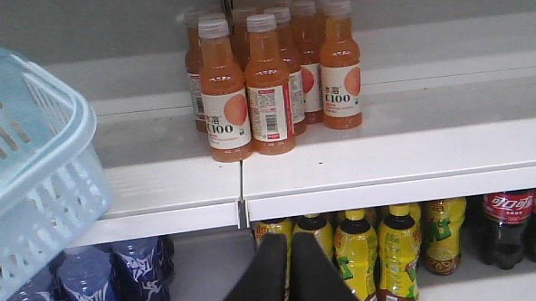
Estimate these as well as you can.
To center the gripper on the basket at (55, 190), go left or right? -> left
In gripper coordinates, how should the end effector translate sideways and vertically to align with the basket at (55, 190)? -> left by 8.1 in / down by 4.1 in
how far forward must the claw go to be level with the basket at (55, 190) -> 10.6 in
